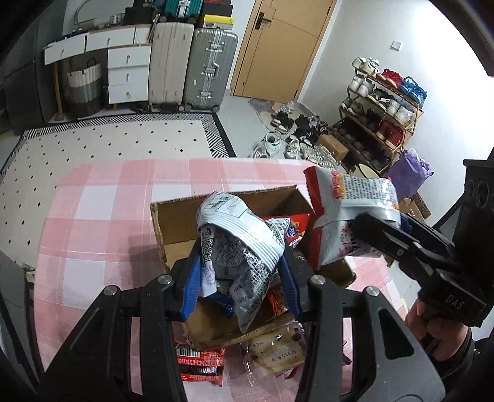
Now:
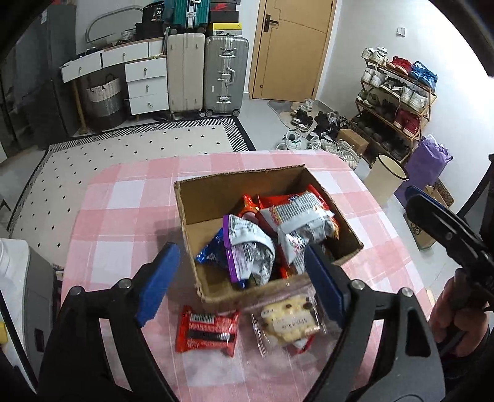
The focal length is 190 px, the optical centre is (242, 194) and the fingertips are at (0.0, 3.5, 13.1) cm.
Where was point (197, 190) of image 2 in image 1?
[177, 211]
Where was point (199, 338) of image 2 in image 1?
[186, 372]
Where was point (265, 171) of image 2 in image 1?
[255, 193]
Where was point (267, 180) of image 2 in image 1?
[255, 201]
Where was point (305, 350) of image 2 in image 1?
[292, 375]
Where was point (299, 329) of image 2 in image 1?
[288, 360]
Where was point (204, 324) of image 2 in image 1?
[190, 358]
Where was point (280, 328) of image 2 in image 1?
[269, 360]
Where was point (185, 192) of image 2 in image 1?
[162, 214]
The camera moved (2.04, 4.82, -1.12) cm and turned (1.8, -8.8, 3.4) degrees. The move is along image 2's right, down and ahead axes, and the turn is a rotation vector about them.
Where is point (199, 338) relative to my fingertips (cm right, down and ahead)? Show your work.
Match in image 1: (186, 372)
Lens distortion: too large to triangulate
Depth by eye ≈ 21.3 cm
Right of the camera ≈ -6.3 cm
Down from the camera ≈ 21.1 cm
From the fingertips = (right, down, depth) − fingertips = (-6.3, 21.1, 21.3) − (0.0, 3.5, 13.1) = (-6.3, 17.6, 8.2) cm
Between the fingers? no
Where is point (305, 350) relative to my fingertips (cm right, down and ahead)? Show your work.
Match in image 1: (292, 375)
Lens distortion: too large to triangulate
Depth by eye ≈ 20.9 cm
Right of the camera ≈ 9.8 cm
Down from the camera ≈ 24.3 cm
From the fingertips = (right, down, depth) − fingertips = (9.8, 24.3, 20.9) − (0.0, 3.5, 13.1) = (9.8, 20.8, 7.8) cm
Between the fingers? no
